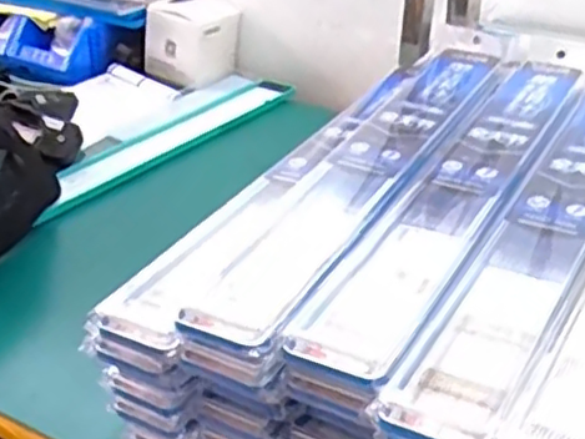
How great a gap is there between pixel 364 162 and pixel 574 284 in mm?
181

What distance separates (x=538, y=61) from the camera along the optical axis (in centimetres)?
72.3

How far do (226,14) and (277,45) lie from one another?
0.084 m

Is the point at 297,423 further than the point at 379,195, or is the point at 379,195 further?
the point at 379,195

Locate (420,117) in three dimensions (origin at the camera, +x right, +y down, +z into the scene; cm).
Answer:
(9.9, -7.8, 62.2)

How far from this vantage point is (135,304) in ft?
1.526

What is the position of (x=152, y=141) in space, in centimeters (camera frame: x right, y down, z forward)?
(-17.0, -9.5, 96.6)

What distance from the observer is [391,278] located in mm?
450

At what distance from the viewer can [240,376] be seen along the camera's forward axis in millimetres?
402

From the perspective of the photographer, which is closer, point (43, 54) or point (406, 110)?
point (406, 110)

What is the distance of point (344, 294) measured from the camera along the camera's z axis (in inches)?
17.21

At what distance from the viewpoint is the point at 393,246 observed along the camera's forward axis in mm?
475

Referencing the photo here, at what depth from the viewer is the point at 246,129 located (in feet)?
3.335

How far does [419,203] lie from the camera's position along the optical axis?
20.18 inches

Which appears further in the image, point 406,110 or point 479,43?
point 479,43

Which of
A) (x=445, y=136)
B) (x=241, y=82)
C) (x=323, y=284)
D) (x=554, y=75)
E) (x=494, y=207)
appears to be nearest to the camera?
(x=323, y=284)

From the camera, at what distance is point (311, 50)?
1109mm

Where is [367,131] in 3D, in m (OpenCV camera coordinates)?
(0.056, -0.066, 0.604)

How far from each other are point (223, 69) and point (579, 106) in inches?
24.09

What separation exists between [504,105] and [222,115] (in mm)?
480

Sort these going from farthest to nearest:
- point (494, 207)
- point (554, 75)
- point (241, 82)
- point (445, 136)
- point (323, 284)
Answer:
point (241, 82), point (554, 75), point (445, 136), point (494, 207), point (323, 284)

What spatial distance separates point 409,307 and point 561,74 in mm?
358

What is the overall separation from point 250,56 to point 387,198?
69.6 centimetres
